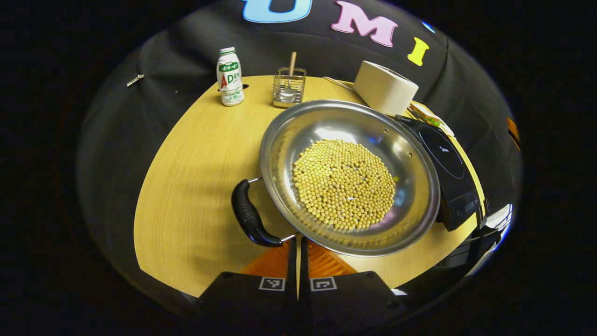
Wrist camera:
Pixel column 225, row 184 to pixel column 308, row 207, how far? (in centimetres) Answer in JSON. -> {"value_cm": 13.5}
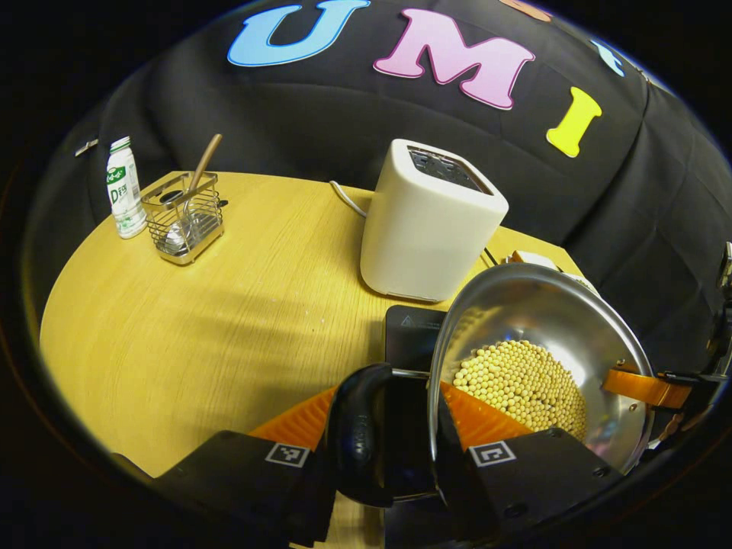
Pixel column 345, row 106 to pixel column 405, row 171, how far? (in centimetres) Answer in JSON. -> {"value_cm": 45.5}
